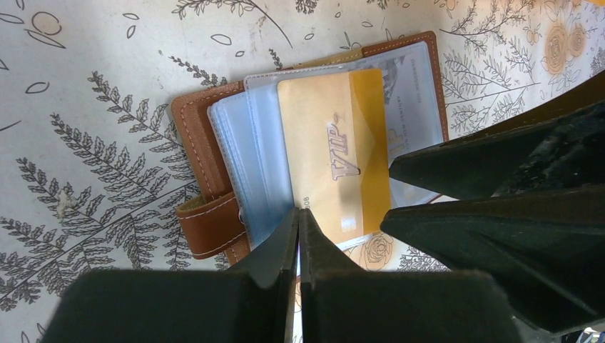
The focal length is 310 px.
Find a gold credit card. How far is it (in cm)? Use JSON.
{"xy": [330, 103], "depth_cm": 14.5}
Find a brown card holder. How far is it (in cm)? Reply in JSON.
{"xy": [208, 214], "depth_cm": 11.8}
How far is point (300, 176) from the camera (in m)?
0.145
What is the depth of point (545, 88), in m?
0.270
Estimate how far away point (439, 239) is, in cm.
12.9
